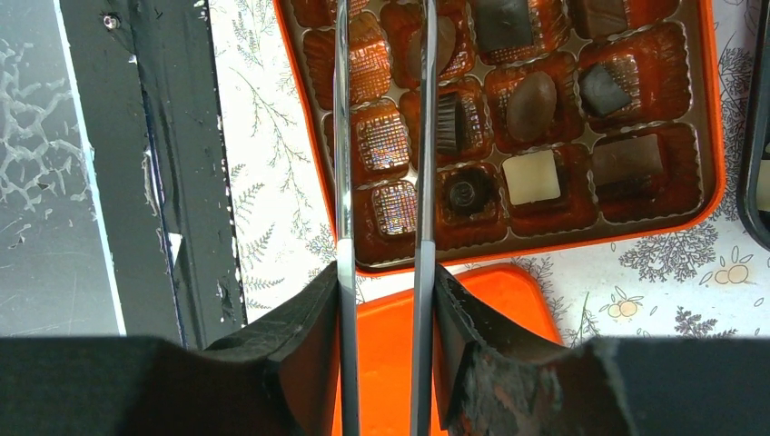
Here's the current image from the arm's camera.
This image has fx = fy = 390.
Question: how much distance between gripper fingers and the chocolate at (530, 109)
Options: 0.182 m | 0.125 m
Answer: 0.125 m

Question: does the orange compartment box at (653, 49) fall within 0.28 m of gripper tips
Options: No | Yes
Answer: Yes

